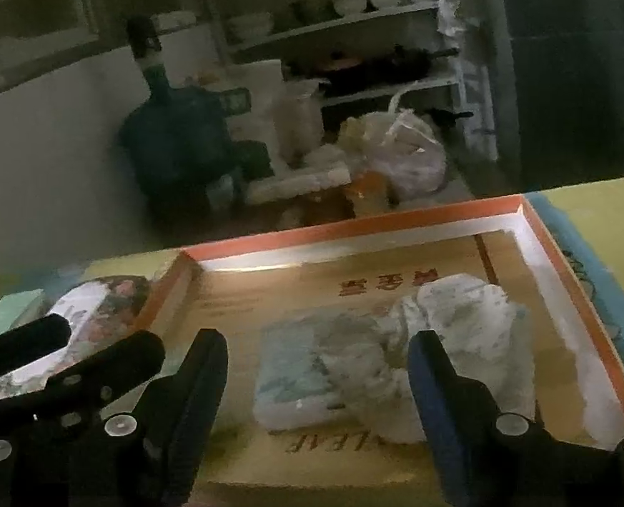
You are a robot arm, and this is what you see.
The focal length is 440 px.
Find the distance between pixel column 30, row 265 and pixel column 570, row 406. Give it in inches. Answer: 31.3
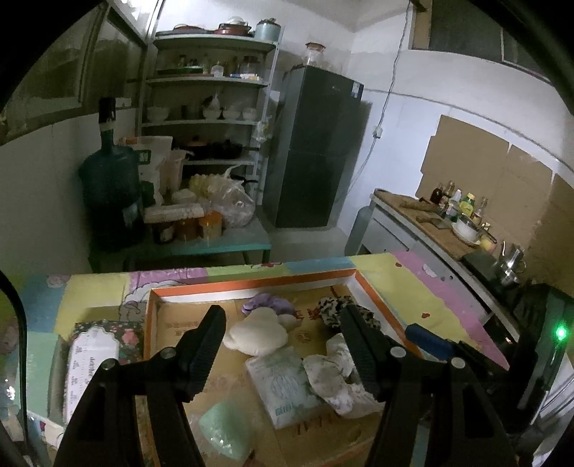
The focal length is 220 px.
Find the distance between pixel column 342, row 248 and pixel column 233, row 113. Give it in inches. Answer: 60.4
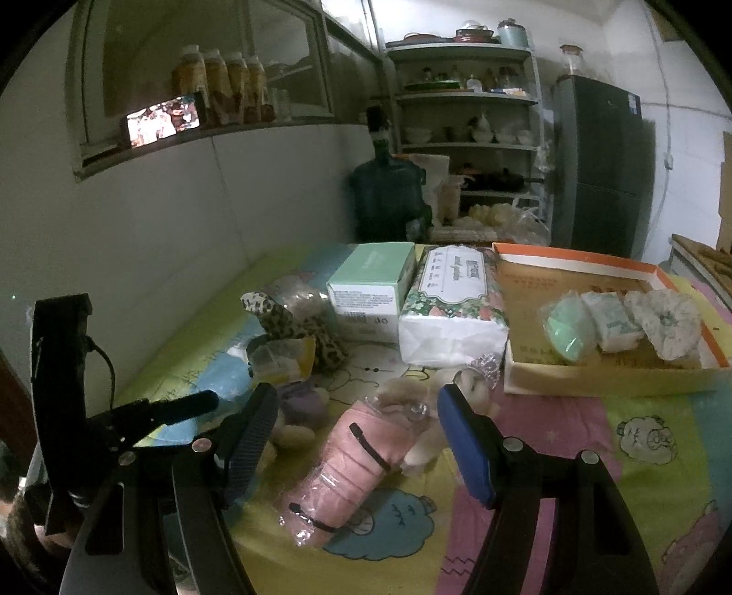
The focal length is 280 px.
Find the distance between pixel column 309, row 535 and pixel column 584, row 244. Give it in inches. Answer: 83.4
